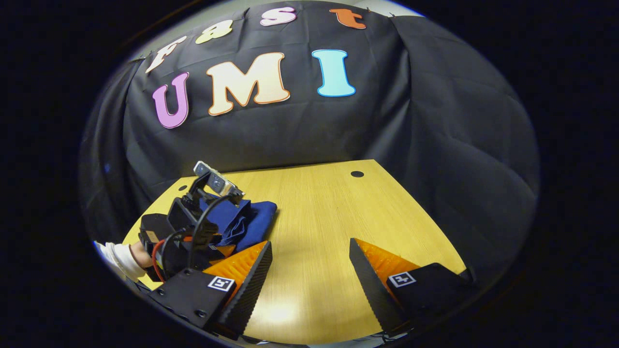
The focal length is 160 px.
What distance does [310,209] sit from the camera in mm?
456

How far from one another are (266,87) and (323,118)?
0.989 ft

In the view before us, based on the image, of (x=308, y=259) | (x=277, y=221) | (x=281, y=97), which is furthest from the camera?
(x=281, y=97)

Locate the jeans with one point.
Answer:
(251,217)

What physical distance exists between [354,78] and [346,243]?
0.73 meters

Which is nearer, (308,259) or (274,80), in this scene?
(308,259)

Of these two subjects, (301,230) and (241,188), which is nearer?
(301,230)

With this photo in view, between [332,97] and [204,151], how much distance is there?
697 millimetres

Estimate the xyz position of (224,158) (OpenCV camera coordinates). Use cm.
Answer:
(-44.4, -11.1, 70.8)

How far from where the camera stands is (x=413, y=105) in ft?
2.04

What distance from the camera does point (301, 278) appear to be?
0.25 meters

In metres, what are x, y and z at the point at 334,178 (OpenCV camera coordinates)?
(0.096, 0.004, 0.605)

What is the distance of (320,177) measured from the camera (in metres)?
0.62

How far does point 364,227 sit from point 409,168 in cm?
66.4

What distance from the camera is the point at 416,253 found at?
0.845ft

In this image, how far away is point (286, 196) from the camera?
52.7 cm

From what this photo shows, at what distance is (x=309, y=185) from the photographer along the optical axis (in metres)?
0.58

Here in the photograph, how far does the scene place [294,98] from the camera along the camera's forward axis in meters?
0.58
